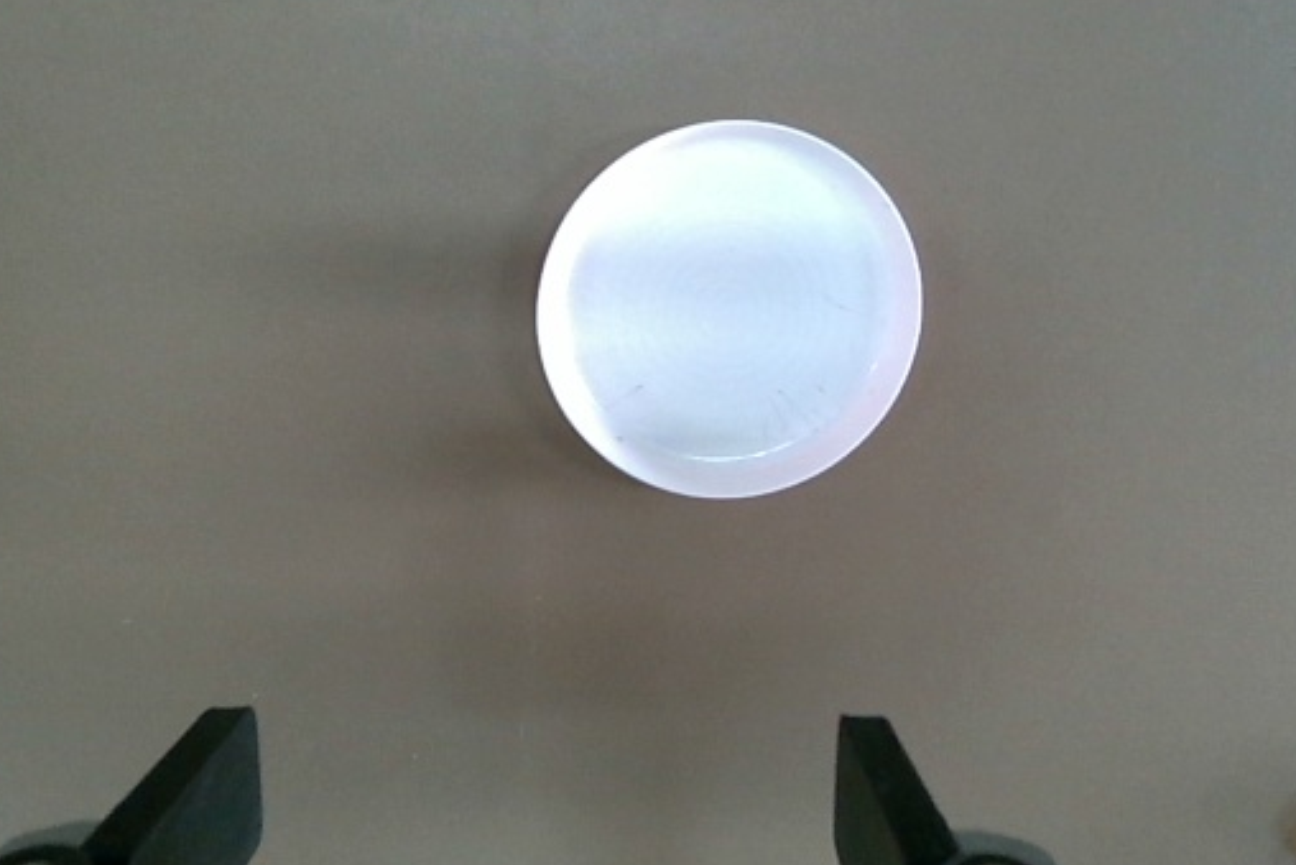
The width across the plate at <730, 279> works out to 18.3 centimeters.
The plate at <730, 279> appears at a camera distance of 47.5 centimeters.
